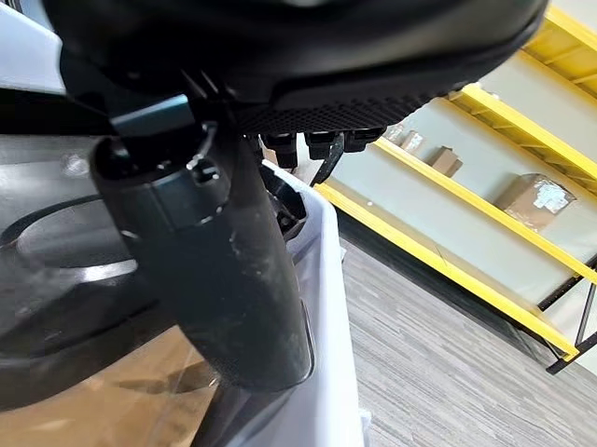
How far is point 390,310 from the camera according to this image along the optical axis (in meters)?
1.200

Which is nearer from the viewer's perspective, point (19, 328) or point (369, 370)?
point (19, 328)

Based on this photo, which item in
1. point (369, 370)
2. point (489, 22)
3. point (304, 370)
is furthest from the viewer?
point (369, 370)

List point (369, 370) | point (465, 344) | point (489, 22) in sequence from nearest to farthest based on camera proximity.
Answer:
point (489, 22) < point (369, 370) < point (465, 344)

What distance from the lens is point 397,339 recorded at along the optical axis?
3.425ft

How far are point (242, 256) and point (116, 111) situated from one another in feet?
0.113

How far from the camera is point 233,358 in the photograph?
7.7 cm

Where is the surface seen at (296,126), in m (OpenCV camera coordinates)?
(0.000, -0.024, 0.066)

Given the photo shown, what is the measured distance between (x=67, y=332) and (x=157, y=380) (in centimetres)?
4.1

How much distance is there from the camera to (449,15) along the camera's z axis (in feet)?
0.138

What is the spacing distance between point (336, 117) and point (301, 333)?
6.2 cm

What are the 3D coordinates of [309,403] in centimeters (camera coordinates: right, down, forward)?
(0.5, 6.7, 10.8)

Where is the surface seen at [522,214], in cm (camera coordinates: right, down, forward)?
(115.7, -7.8, 143.8)

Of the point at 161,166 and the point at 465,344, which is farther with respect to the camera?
the point at 465,344

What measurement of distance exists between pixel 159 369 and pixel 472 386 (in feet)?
4.124

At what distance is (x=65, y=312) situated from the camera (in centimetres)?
11.8

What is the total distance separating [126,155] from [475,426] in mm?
1163

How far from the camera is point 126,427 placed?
98 millimetres

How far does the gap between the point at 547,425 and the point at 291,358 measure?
1542 millimetres

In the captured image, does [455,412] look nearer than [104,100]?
No

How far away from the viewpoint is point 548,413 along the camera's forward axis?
1.129 meters

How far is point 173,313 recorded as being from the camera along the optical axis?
66 mm

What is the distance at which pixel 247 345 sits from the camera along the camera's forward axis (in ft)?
0.244
